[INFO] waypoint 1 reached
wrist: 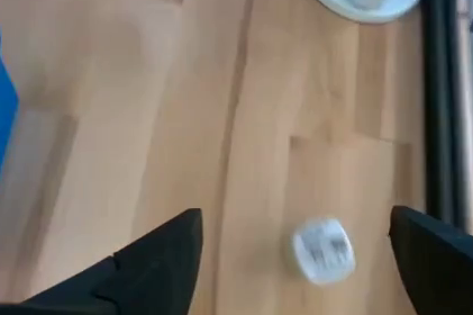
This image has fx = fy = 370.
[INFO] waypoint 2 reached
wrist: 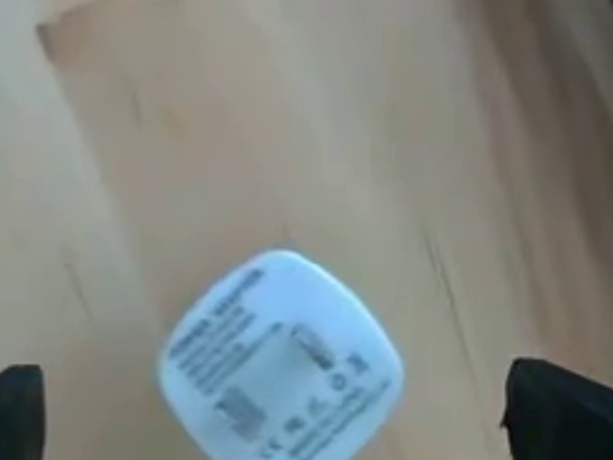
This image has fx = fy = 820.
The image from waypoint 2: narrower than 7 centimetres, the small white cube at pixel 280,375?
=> yes
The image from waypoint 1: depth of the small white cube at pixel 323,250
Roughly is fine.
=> about 19 centimetres
